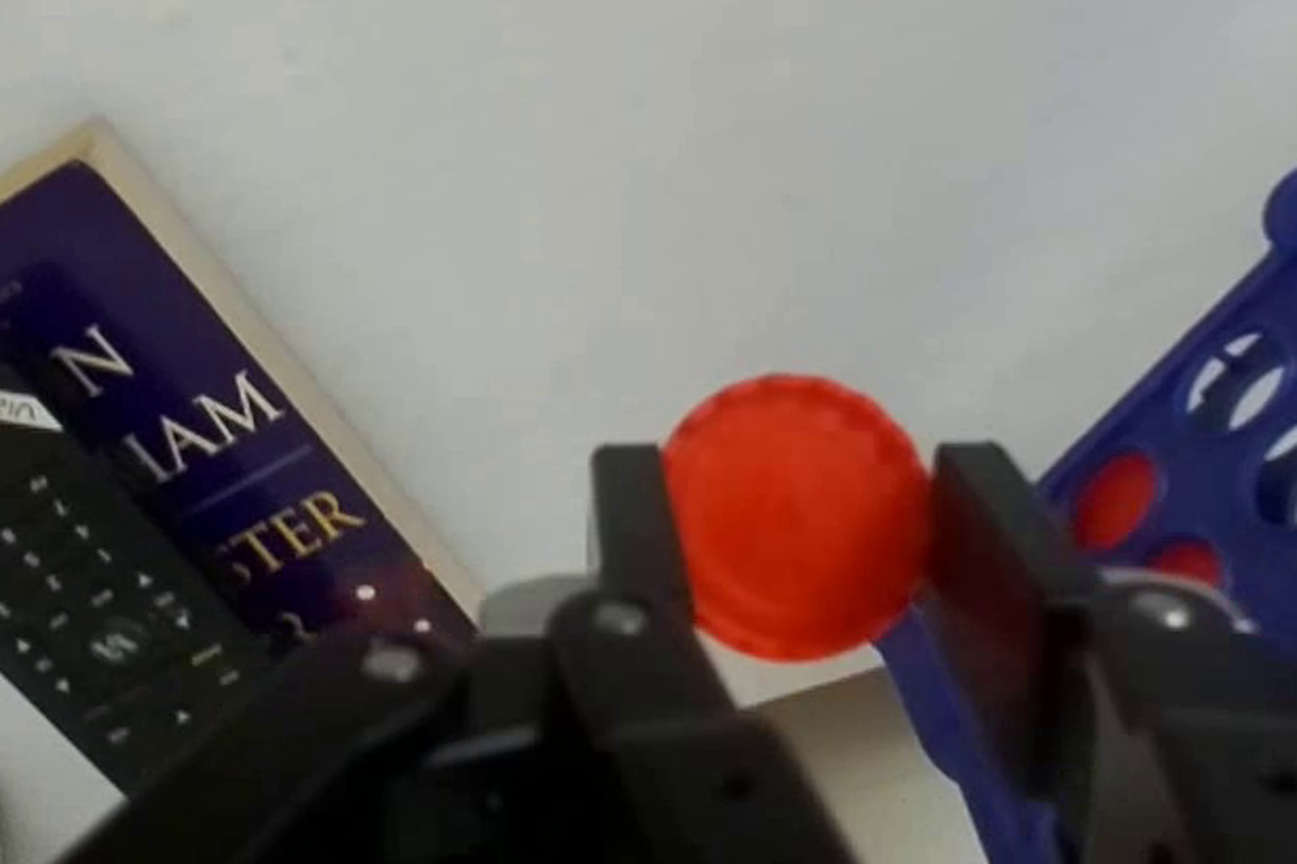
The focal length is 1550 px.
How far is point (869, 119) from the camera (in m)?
0.355
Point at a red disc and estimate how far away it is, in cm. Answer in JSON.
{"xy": [786, 459], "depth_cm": 16.2}
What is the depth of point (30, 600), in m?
0.321
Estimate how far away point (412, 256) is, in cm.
36.6
